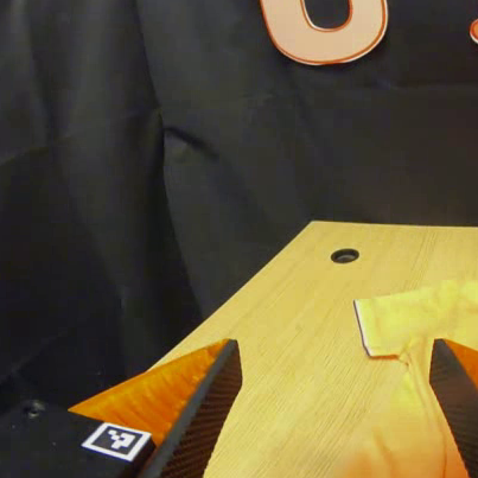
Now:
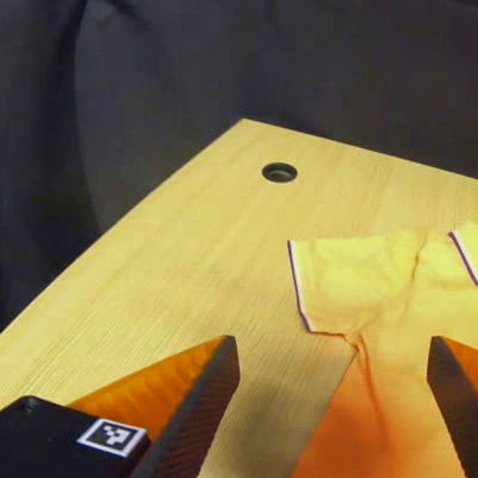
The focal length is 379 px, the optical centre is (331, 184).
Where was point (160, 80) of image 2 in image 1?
[238, 197]
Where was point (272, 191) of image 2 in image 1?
[339, 270]
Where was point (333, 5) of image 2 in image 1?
[354, 114]
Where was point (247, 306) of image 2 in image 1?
[323, 349]
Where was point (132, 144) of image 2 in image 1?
[225, 251]
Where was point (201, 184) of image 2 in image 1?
[284, 271]
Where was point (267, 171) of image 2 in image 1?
[335, 256]
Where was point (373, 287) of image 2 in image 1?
[423, 323]
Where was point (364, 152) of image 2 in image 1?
[415, 227]
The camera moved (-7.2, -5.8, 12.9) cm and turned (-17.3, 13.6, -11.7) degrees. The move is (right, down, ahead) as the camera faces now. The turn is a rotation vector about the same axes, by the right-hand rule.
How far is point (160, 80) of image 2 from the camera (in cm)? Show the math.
Same point in image 1: (238, 197)
Lens distortion: too large to triangulate
Depth ≈ 64.6 cm
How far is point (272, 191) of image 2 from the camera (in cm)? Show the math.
Same point in image 1: (339, 270)
Lens distortion: too large to triangulate
Depth ≈ 54.5 cm
